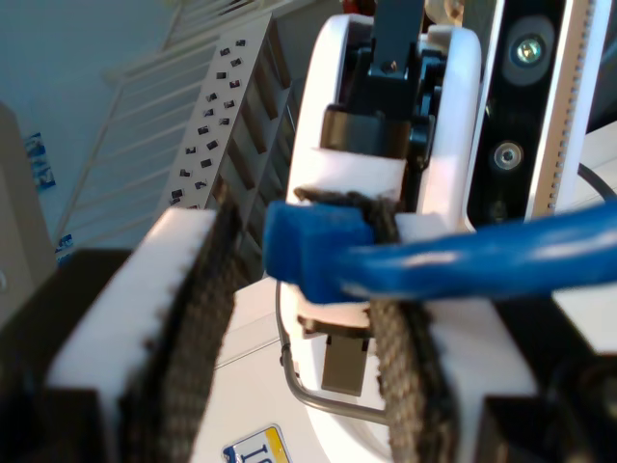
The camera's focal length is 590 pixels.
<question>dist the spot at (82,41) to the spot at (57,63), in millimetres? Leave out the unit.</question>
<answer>185</answer>
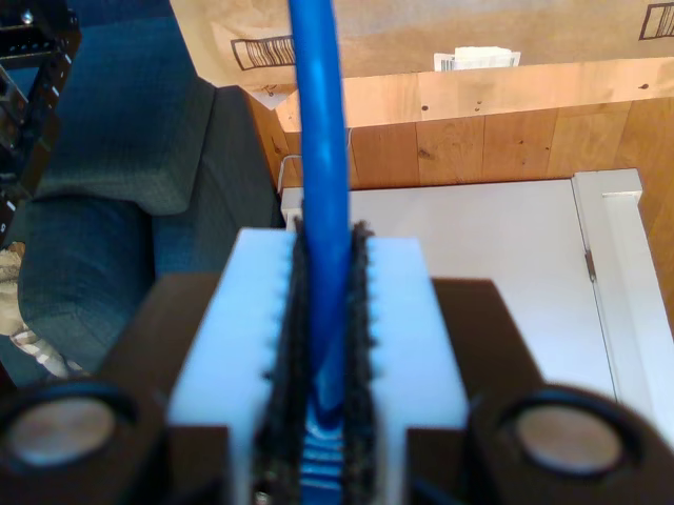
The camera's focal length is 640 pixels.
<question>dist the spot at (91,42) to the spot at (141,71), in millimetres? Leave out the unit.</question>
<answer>160</answer>
